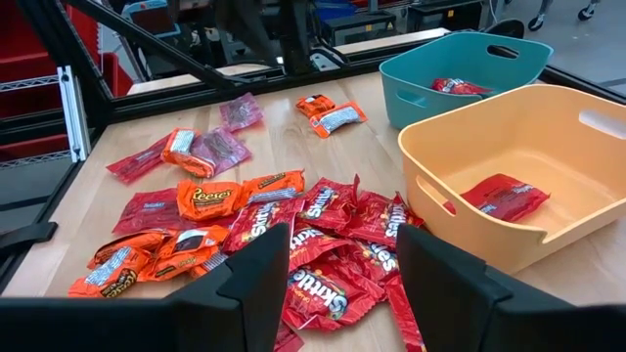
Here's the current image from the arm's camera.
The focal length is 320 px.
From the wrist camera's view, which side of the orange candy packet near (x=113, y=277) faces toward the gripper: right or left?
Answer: Right
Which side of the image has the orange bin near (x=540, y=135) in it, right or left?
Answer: Right
